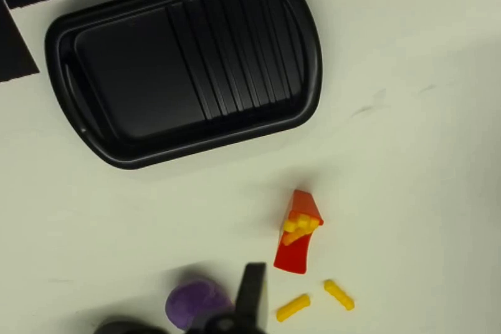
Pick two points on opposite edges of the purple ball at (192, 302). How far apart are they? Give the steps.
True span ~ 7.3 cm
Edge pixels: (166, 314), (222, 289)
Apparent span = sqrt((222 - 166)**2 + (314 - 289)**2) = 61 px
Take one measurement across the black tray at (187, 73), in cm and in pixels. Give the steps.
True span ~ 26.1 cm
Edge pixels: (59, 102), (317, 34)
Apparent span = sqrt((317 - 59)**2 + (102 - 34)**2) = 267 px
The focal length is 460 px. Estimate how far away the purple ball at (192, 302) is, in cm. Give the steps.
Distance = focal length * true span / apparent span = 460 * 7.3 / 61 = 55.0 cm
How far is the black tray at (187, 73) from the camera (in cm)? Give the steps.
Distance = focal length * true span / apparent span = 460 * 26.1 / 267 = 45.0 cm
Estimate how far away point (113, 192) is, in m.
0.526
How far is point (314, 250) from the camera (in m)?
0.573
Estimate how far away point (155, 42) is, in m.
0.443
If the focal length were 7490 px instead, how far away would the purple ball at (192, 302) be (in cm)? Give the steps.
Distance = focal length * true span / apparent span = 7490 * 7.3 / 61 = 896.3 cm
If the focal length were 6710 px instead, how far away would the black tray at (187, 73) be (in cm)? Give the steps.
Distance = focal length * true span / apparent span = 6710 * 26.1 / 267 = 655.9 cm
